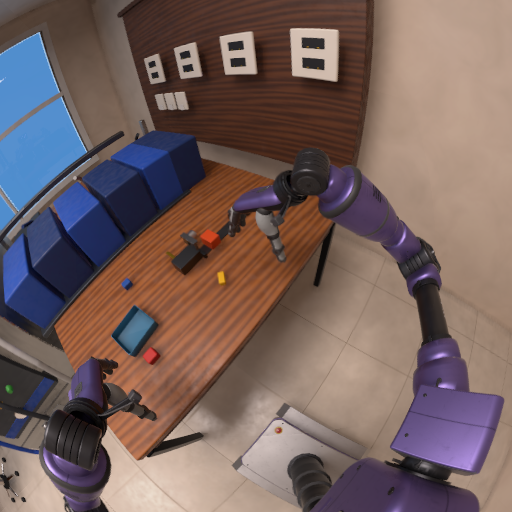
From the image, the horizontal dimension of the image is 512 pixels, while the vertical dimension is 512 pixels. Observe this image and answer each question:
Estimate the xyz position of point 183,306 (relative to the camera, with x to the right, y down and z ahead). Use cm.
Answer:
(-31.9, 22.2, 95.8)

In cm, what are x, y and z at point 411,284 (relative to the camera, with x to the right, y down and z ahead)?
(43.6, 8.0, 53.7)

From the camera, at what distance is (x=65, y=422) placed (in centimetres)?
18.7

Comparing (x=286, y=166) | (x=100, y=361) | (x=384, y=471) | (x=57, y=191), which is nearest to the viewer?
(x=384, y=471)

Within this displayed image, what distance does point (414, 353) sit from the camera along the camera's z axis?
4.609 feet

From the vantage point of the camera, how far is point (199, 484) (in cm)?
98.7

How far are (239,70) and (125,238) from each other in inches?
50.80

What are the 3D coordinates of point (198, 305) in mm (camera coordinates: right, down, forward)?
(-249, 215, 956)

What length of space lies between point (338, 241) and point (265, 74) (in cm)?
161.0

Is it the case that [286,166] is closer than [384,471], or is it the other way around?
[384,471]

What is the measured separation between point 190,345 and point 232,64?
5.350ft

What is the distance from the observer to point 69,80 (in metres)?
1.859

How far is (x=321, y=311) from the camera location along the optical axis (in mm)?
1738

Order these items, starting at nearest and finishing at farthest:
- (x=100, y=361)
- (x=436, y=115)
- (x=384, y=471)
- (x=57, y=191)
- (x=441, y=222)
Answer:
(x=384, y=471) < (x=100, y=361) < (x=436, y=115) < (x=441, y=222) < (x=57, y=191)

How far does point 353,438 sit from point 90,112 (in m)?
5.044

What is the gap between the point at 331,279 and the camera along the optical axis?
190.1 cm

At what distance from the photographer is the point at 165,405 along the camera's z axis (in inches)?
27.56

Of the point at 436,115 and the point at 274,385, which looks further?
the point at 274,385

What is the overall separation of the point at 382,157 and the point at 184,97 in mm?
1670

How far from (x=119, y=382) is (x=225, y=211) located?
1.049 m

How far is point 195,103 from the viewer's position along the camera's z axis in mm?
1701

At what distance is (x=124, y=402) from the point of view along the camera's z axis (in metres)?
0.283

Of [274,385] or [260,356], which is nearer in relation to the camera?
[274,385]
